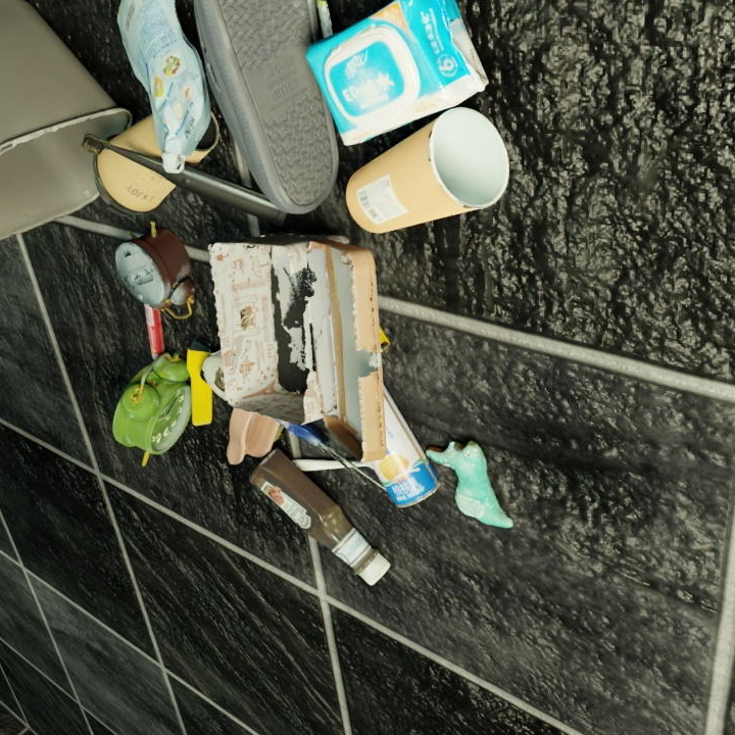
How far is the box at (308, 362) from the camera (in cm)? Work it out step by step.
Opposite edges: (340, 237), (341, 447)
Physical size across the view ≈ 19.5 cm
Size in pixels = sqrt((341 - 340)^2 + (447 - 237)^2) = 210 px
Focal length ≈ 940 px
Depth = focal length * physical size / size in pixels = 940 * 19.5 / 210 = 87.3 cm
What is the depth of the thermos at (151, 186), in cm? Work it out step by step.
Opposite edges: (215, 118), (124, 211)
Physical size across the view ≈ 13.6 cm
Size in pixels = sqrt((215 - 124)^2 + (211 - 118)^2) = 130 px
Depth = focal length * physical size / size in pixels = 940 * 13.6 / 130 = 98.3 cm
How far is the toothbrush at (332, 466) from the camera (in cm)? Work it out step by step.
Opposite edges: (293, 463), (370, 466)
Physical size across the view ≈ 8.9 cm
Size in pixels = sqrt((370 - 293)^2 + (466 - 463)^2) = 77 px
Depth = focal length * physical size / size in pixels = 940 * 8.9 / 77 = 108.6 cm
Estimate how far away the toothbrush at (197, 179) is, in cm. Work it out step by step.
Opposite edges: (84, 138), (286, 215)
Physical size across the view ≈ 21.3 cm
Size in pixels = sqrt((286 - 84)^2 + (215 - 138)^2) = 216 px
Depth = focal length * physical size / size in pixels = 940 * 21.3 / 216 = 92.7 cm
